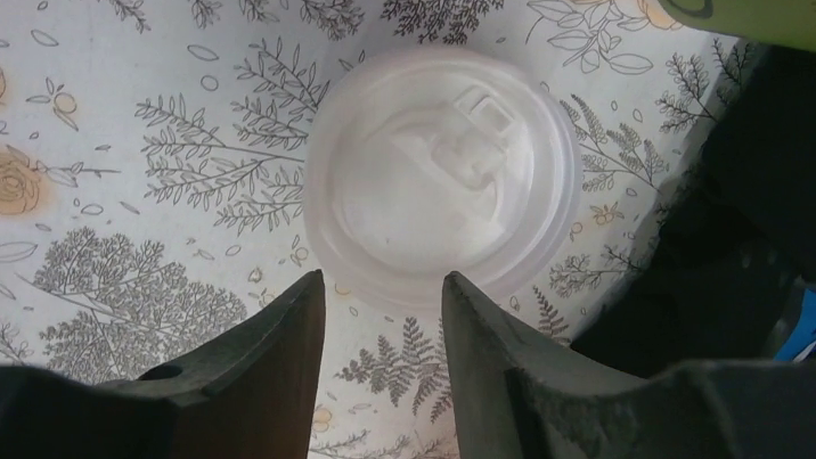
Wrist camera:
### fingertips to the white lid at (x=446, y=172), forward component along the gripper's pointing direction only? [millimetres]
42 millimetres

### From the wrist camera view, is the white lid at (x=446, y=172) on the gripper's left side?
No

